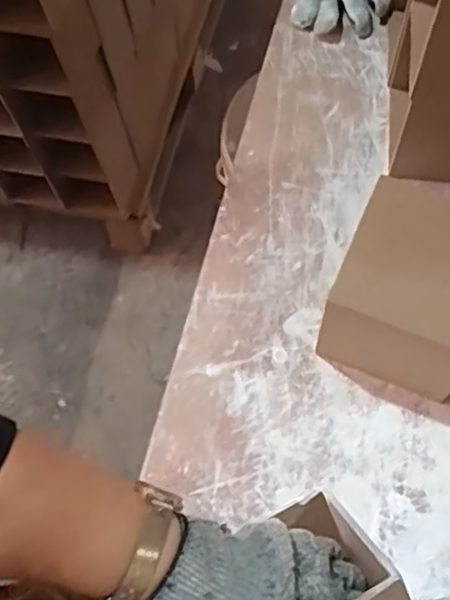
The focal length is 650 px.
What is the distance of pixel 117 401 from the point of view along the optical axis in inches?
49.44

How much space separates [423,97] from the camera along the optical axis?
1.624ft

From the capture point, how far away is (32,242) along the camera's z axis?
1416 millimetres

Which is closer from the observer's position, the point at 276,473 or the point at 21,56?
the point at 276,473

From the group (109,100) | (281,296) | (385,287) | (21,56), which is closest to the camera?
(385,287)

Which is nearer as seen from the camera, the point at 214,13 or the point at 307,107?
the point at 307,107

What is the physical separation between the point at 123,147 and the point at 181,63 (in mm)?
281

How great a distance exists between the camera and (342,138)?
60.7 cm

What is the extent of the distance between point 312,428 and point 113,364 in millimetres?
832

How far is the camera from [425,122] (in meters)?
0.525

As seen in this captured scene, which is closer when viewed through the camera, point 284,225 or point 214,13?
point 284,225

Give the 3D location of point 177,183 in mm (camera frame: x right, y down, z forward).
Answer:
(-110, -280, 1563)

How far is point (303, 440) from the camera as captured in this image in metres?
0.496

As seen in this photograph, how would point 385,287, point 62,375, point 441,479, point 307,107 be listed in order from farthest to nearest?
point 62,375 → point 307,107 → point 441,479 → point 385,287

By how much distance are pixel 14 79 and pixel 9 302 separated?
0.539m

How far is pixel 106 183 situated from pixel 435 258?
83.3cm

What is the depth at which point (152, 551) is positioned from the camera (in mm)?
336

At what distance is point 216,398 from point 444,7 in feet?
1.075

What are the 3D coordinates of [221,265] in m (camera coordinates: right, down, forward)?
(-0.001, -0.030, 0.557)

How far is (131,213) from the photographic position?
1.265 m

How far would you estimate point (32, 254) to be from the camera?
1.407 meters

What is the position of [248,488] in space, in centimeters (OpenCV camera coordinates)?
(1.9, 13.8, 48.5)
